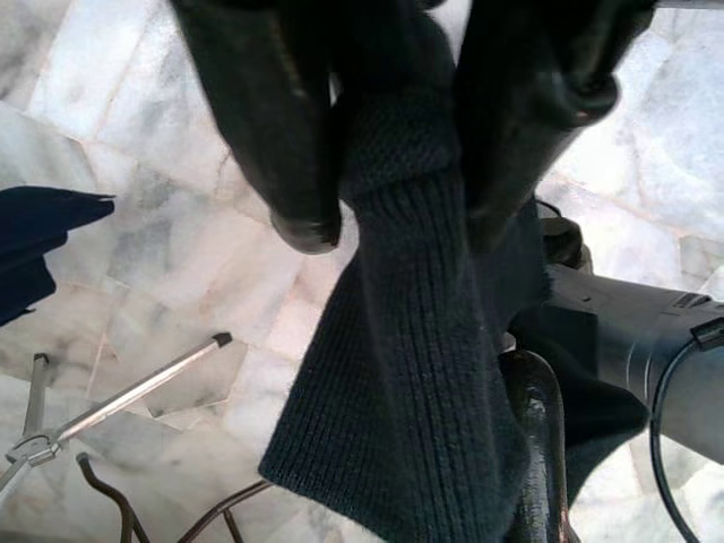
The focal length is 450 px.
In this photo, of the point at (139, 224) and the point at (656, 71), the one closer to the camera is the point at (656, 71).
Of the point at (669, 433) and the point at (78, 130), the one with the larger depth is the point at (78, 130).
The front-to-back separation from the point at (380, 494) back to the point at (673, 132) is 660 millimeters.
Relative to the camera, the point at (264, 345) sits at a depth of 958 millimeters.
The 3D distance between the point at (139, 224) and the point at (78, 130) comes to 193 millimeters.
